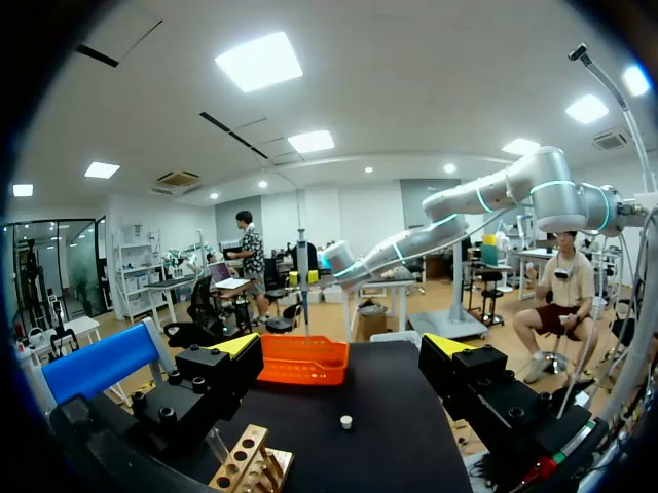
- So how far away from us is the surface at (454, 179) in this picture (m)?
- 4.995 m, roughly.
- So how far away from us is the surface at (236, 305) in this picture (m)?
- 2.547 m, roughly.
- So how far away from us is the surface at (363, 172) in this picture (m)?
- 4.419 m, roughly.
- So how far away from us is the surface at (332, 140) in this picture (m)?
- 2.968 m, roughly.
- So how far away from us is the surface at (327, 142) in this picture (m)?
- 2.934 m, roughly.
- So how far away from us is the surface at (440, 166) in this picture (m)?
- 4.014 m, roughly.
